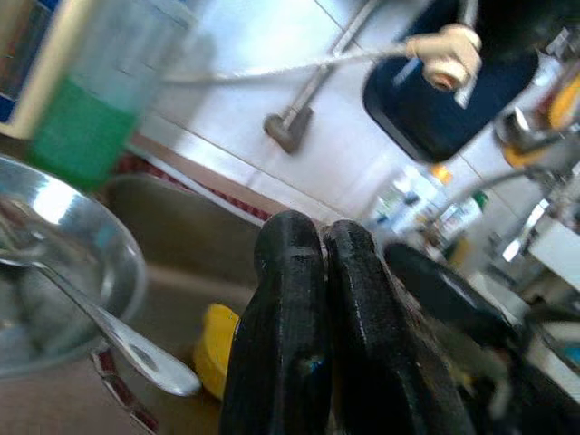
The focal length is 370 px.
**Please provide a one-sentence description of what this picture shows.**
The picture shows a tilted view of a sink area with a metal bowl and spoon on the left, a black gripper in the foreground, and bottles and other items against a tiled wall.

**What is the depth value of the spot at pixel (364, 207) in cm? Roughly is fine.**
74

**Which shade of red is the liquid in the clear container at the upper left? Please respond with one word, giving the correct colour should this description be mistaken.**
Green

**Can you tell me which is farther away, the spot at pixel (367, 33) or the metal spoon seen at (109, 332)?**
spot at pixel (367, 33)

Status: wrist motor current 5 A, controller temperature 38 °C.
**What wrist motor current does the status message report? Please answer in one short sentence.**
The reported wrist motor current is 5 A.

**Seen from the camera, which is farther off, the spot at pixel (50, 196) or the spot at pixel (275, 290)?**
spot at pixel (50, 196)

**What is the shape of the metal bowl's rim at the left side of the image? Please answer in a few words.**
Round and curved

